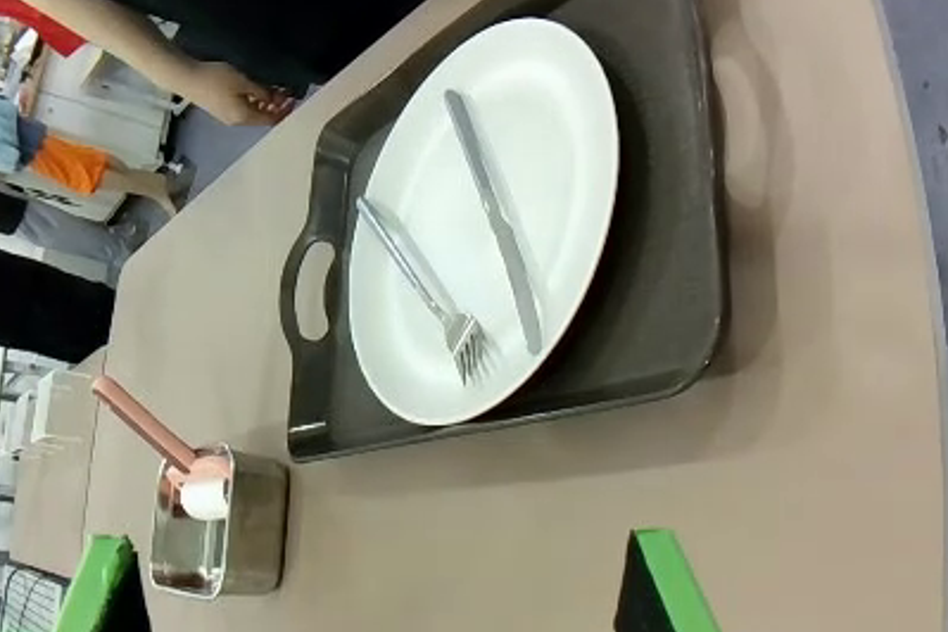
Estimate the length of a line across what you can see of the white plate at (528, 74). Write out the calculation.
Physical span ≈ 25.4 cm
Edges: (417, 420), (550, 21)
Span in the image = √((550 - 417)² + (420 - 21)²) = 421 px
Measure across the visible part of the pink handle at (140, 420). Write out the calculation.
Physical span ≈ 10.6 cm
Edges: (96, 381), (191, 464)
Span in the image = √((191 - 96)² + (464 - 381)²) = 126 px
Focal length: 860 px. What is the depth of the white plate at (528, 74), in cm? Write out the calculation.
Depth = focal length × physical span / span in the image = 860 × 25.4 / 421 = 51.9 cm
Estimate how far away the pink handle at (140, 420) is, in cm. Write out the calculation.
Depth = focal length × physical span / span in the image = 860 × 10.6 / 126 = 72.3 cm
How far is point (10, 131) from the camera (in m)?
3.784
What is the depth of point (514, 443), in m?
0.476
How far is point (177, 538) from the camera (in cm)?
78.7
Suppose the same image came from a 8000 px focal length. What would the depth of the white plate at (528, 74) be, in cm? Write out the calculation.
Depth = focal length × physical span / span in the image = 8000 × 25.4 / 421 = 482.7 cm
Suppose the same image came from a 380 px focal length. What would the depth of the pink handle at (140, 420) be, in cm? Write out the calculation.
Depth = focal length × physical span / span in the image = 380 × 10.6 / 126 = 32.0 cm
